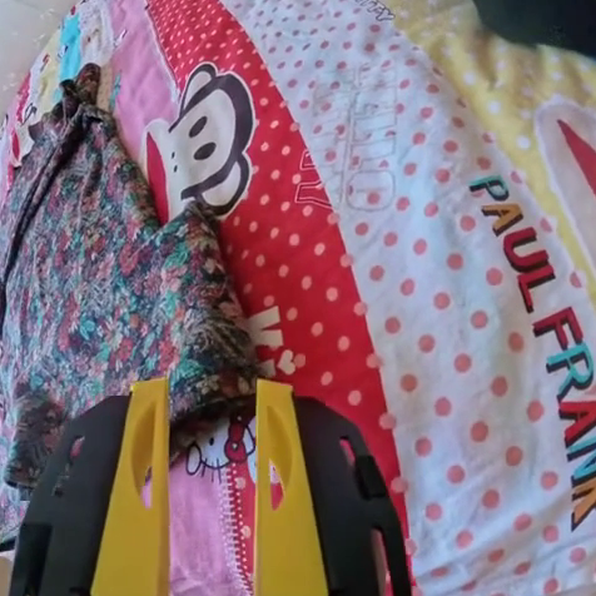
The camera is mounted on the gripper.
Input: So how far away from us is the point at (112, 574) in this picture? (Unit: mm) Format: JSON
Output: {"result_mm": 45}
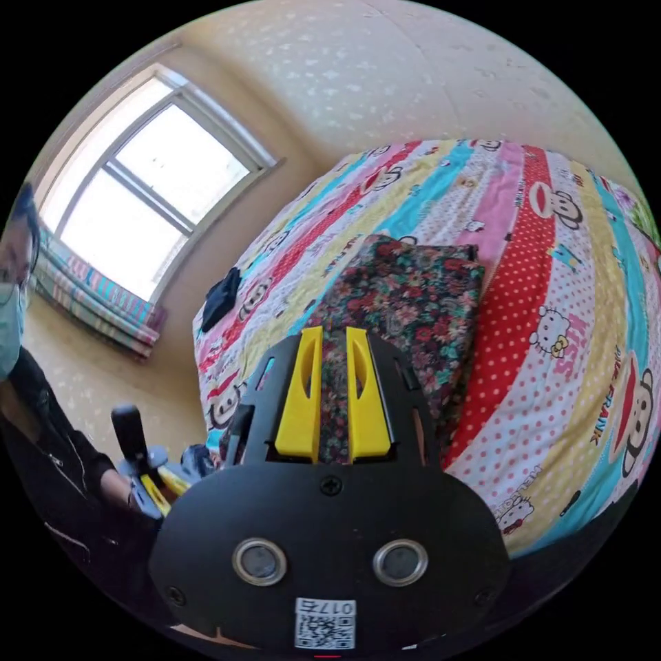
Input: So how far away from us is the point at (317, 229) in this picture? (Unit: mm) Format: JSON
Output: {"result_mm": 634}
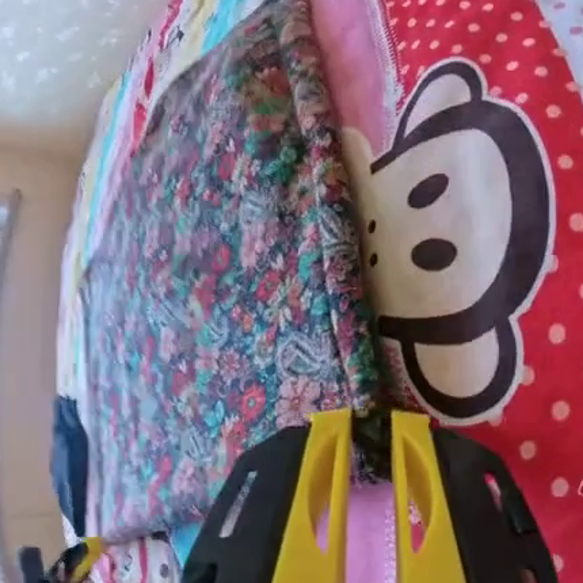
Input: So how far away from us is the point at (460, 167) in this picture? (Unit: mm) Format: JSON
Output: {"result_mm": 173}
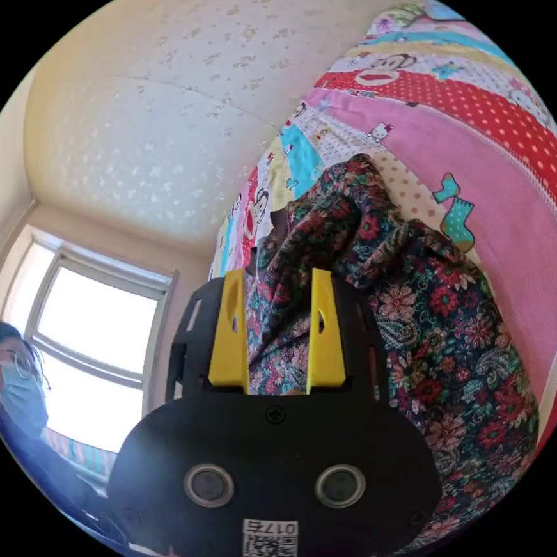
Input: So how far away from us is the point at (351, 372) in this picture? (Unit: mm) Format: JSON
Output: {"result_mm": 61}
